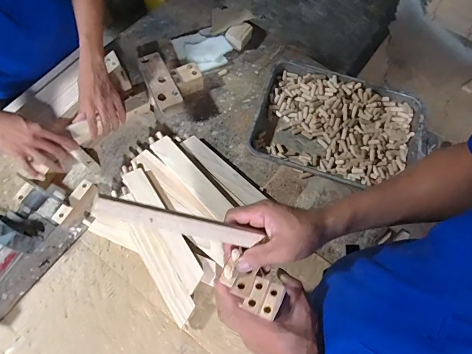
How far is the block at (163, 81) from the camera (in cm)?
81.4
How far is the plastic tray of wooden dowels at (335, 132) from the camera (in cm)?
82.6
